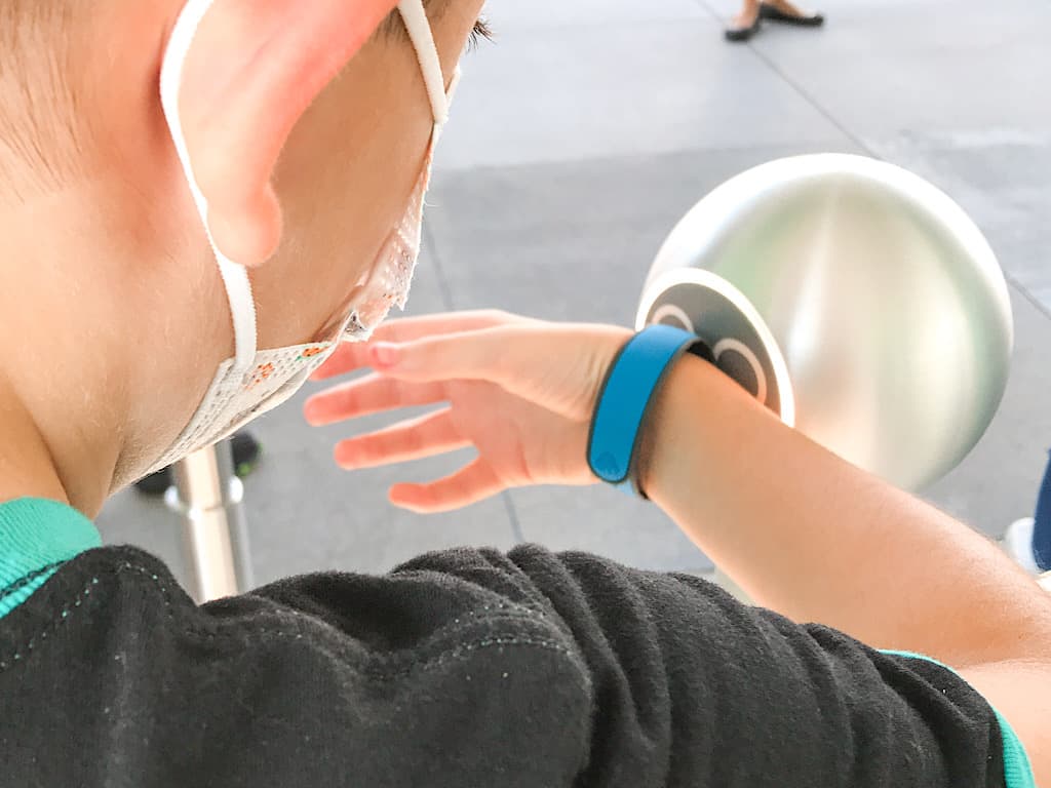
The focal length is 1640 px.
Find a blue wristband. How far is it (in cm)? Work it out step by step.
Location: (631, 401)
Opposite edges: (600, 477), (665, 325)
Size in pixels = sqrt((665 - 600)**2 + (477 - 325)**2) = 165 px
True size ~ 5.2 cm
Distance from the camera = focal length * true size / size in pixels = 1640 * 5.2 / 165 = 51.7 cm
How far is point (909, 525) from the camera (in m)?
0.46
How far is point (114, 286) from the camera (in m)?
0.34
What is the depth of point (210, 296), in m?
0.36
